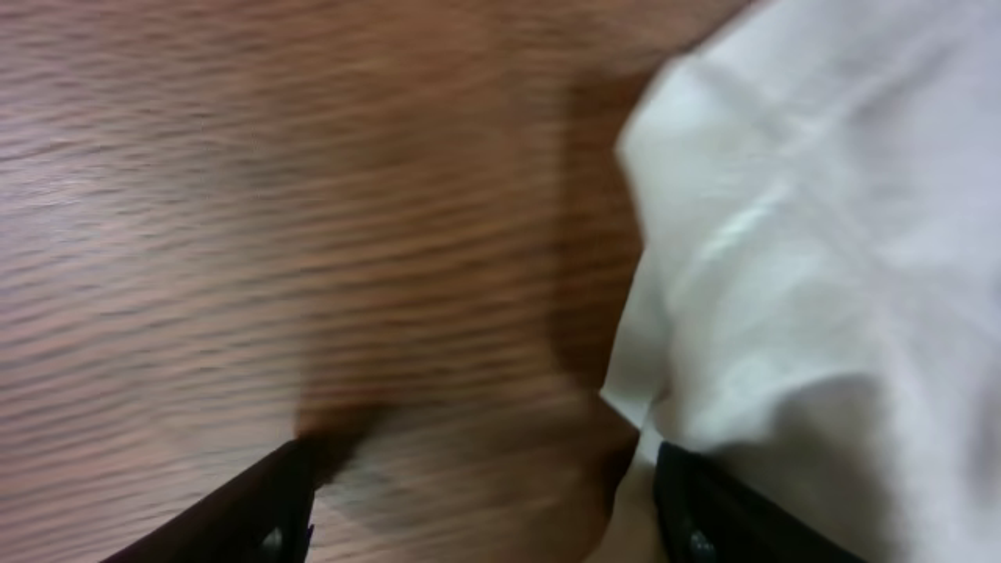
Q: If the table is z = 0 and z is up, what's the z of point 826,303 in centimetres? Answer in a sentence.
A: Relative to the table, the height of point 826,303 is 0.0 cm.
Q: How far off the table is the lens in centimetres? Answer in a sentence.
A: The lens's height over the table is 8.6 cm.
